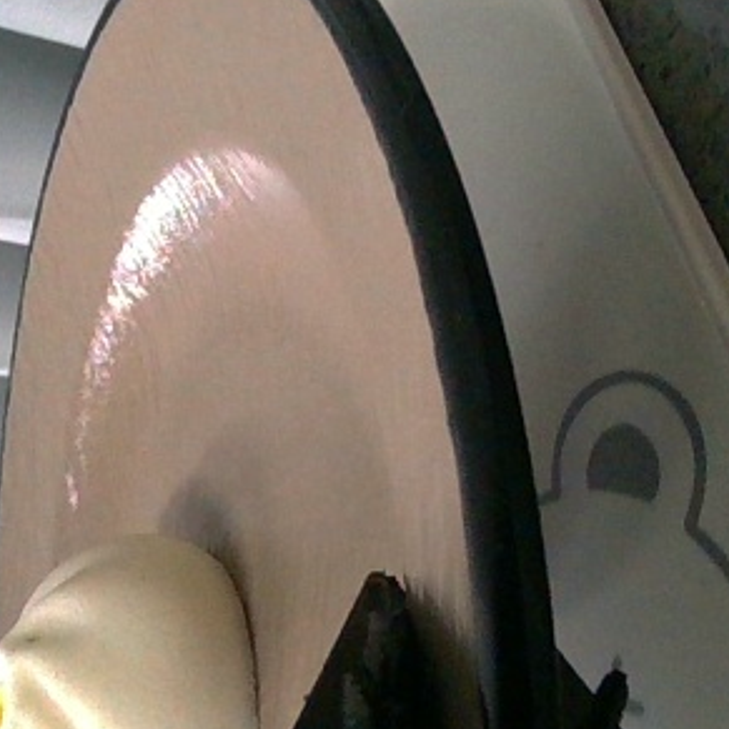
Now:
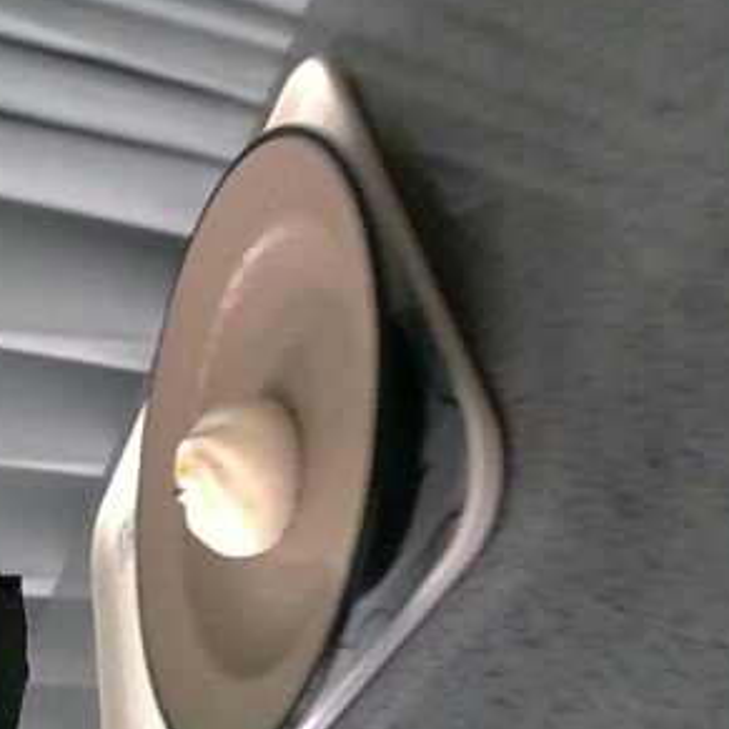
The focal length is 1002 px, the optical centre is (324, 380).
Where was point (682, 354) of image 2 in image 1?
out of view
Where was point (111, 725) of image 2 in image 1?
out of view
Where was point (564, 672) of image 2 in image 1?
out of view
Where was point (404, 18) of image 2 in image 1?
out of view
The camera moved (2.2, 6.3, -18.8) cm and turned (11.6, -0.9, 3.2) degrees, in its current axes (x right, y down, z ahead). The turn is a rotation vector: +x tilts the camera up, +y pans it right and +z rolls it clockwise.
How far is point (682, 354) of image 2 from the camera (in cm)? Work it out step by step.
Match in image 1: out of view, so can't triangulate
Depth ≈ 24.1 cm
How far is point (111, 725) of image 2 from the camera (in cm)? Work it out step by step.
Match in image 1: out of view, so can't triangulate
Depth ≈ 57.0 cm
